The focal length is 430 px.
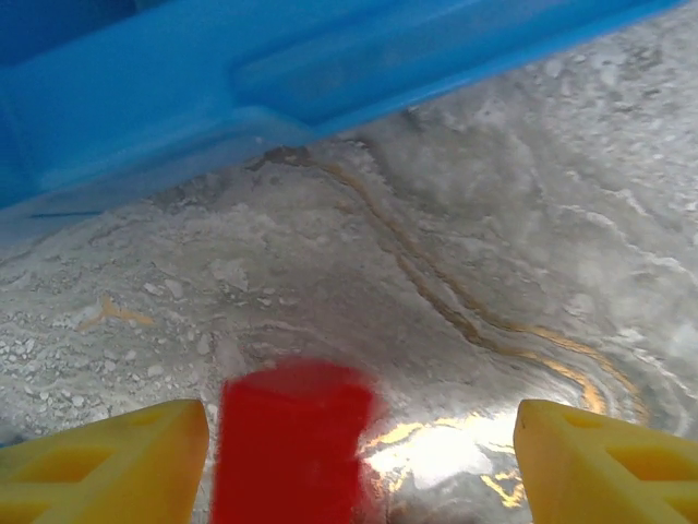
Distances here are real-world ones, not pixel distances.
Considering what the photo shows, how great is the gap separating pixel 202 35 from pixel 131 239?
77mm

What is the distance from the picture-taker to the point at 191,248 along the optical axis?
0.109 metres

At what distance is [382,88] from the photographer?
2.70 inches

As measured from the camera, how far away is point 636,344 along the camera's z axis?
10.8 centimetres

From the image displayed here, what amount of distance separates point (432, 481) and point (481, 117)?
0.316 ft

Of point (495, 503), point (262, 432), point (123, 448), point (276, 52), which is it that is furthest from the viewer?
point (495, 503)

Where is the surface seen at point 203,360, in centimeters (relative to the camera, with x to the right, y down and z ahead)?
(-4.0, 2.6, 11.4)

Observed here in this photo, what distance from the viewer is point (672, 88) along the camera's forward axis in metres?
0.098

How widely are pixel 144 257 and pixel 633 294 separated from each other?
0.125 meters

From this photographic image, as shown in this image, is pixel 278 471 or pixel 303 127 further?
pixel 278 471

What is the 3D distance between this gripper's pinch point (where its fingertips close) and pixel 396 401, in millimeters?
23

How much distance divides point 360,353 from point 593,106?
8.2cm

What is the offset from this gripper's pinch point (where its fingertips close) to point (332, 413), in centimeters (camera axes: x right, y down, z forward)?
(-0.6, -0.2, 0.2)

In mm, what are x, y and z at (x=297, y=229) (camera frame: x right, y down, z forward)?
(-14, -8, 107)

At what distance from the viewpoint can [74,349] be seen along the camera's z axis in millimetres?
115

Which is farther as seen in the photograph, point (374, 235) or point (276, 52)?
point (374, 235)

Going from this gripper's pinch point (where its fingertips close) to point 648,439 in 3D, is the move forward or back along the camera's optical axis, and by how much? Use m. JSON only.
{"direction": "back", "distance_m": 0.023}

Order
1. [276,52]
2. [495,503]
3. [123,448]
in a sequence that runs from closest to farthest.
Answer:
1. [276,52]
2. [123,448]
3. [495,503]

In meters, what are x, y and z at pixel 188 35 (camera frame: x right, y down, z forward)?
(-0.018, -0.025, 0.047)

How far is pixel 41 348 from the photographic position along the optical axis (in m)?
0.115

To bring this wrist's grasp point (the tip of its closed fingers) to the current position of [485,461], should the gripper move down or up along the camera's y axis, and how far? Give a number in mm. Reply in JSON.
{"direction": "down", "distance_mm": 19}

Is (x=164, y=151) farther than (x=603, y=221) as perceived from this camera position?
No

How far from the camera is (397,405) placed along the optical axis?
0.113m

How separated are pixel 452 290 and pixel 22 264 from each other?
113 millimetres

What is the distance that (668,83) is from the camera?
0.098m

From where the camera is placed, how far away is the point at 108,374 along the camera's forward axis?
4.55 inches

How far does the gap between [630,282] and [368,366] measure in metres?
0.069
